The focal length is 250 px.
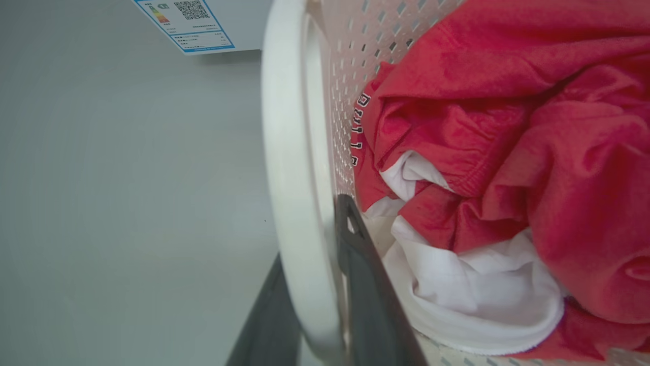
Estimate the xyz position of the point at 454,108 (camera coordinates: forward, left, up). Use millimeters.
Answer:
(149, -78, 52)

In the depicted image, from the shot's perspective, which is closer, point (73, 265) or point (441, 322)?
point (441, 322)

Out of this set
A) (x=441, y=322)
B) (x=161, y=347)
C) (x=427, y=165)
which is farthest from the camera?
(x=161, y=347)

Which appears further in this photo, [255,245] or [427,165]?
[255,245]

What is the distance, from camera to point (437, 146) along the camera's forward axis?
155 millimetres

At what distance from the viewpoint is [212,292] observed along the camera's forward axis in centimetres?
23.8

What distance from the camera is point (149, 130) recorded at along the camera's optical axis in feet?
0.800

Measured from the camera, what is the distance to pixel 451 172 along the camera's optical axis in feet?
0.502

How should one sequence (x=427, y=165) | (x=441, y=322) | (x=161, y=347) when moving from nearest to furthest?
1. (x=441, y=322)
2. (x=427, y=165)
3. (x=161, y=347)

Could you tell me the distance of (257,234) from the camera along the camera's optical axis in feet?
0.799

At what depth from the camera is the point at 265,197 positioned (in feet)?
0.806

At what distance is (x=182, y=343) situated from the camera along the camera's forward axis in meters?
0.231

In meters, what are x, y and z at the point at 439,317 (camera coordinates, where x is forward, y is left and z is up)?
(0.128, -0.059, -0.064)

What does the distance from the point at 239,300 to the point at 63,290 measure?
0.181 metres

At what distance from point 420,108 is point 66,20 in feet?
1.224

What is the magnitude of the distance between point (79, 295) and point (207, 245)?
0.139 meters

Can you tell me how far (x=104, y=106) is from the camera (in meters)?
0.243

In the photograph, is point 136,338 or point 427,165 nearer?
point 427,165

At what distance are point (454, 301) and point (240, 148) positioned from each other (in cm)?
22.0

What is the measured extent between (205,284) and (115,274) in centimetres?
9.1

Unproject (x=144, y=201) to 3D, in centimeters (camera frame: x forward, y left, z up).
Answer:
(24.1, 18.0, -0.7)

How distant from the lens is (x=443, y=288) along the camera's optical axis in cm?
13.5

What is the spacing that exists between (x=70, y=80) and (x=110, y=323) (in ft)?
0.829
